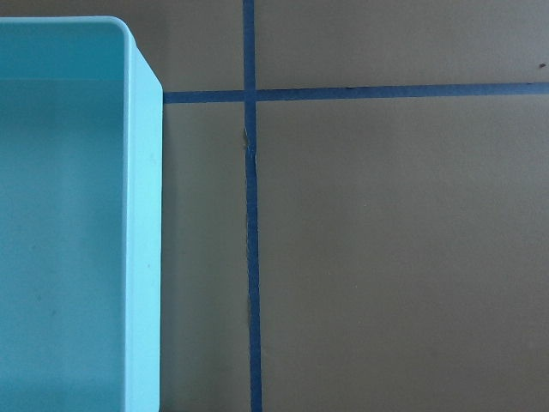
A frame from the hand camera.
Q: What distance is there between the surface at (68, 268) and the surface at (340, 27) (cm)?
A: Approximately 32.6 cm.
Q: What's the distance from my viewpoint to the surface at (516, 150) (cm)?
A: Approximately 35.5 cm.
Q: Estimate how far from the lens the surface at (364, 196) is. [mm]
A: Approximately 357 mm.
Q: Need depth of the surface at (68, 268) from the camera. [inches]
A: Approximately 14.0 in.
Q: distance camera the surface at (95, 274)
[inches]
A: Approximately 14.0 in.
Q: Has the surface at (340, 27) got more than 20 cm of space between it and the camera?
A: Yep.
